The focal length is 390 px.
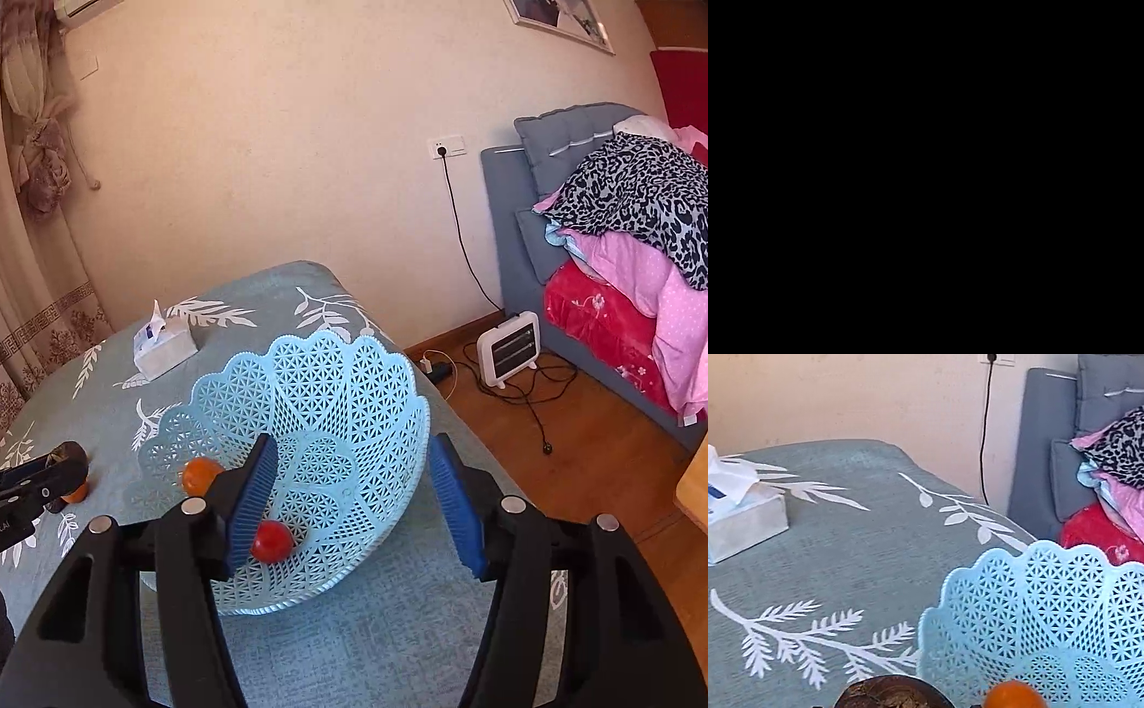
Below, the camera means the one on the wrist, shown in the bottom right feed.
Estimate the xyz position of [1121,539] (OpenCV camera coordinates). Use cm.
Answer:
(70.5, -0.2, 129.0)

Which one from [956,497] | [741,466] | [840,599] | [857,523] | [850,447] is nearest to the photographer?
[840,599]

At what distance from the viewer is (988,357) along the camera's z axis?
4.516ft

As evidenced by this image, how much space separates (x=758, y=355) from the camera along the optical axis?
97.2 cm

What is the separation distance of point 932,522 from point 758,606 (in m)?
0.206

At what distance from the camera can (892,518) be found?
0.423 m

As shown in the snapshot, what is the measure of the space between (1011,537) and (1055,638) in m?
0.148

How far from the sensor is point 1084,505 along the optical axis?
1.453 meters

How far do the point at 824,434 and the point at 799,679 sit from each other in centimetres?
106.7

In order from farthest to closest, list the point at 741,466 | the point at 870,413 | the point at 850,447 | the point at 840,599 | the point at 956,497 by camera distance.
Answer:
the point at 870,413 > the point at 850,447 > the point at 956,497 > the point at 741,466 > the point at 840,599

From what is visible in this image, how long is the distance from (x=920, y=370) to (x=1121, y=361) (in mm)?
866

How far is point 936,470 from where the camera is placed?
1.474m

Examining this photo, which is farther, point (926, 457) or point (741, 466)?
point (926, 457)

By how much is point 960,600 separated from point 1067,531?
1.317m

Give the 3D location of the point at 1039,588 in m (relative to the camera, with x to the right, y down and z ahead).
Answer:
(0.085, 0.040, 0.279)

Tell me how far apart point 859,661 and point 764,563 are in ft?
0.474

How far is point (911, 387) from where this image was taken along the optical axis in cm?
127.7

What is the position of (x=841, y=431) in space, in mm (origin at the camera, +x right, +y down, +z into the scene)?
(-263, -328, 1211)

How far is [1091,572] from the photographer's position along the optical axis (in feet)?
0.918

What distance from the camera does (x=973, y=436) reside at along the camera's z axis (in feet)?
4.896

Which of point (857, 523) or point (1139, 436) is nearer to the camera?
point (857, 523)

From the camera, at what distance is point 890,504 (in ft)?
1.487

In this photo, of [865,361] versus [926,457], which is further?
[926,457]
